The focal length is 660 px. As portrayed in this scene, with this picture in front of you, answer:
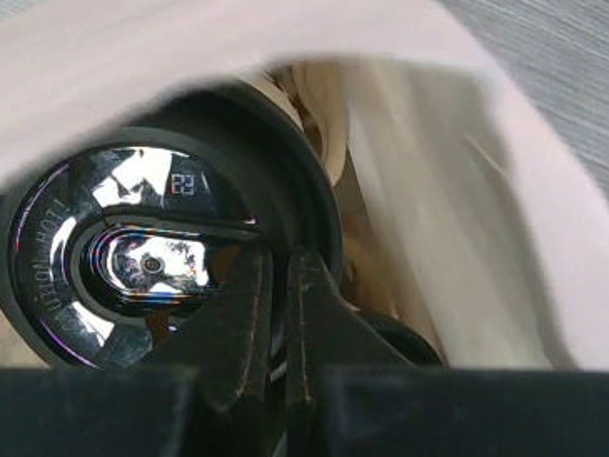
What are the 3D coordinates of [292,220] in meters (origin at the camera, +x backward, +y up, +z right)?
(-0.143, 0.002, -0.003)

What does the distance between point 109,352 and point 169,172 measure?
0.159 feet

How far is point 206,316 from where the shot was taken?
10.0 centimetres

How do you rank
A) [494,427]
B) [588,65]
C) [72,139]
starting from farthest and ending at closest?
[588,65]
[72,139]
[494,427]

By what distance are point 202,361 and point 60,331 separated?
8.3 cm

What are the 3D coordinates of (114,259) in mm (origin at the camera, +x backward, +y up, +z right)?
(-146, -7, -43)

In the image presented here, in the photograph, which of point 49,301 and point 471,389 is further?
point 49,301

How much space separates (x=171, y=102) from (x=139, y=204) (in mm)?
23

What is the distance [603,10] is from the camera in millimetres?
287

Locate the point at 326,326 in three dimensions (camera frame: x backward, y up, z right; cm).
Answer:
(-9.6, -1.4, 0.3)

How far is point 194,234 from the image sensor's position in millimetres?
141

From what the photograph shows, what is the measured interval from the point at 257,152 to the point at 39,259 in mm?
54

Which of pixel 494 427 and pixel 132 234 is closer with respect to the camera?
pixel 494 427

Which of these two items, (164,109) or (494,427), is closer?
(494,427)

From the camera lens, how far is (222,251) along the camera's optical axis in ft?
0.477

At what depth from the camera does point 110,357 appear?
0.515 feet

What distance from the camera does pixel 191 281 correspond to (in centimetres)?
15.0

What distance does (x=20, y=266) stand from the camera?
14.4 centimetres

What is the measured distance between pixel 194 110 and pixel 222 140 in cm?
1.0

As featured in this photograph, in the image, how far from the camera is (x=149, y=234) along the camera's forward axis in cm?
14.2

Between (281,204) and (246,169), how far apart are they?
0.44 inches

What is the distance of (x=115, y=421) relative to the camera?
0.106ft

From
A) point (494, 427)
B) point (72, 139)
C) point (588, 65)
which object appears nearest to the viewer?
point (494, 427)
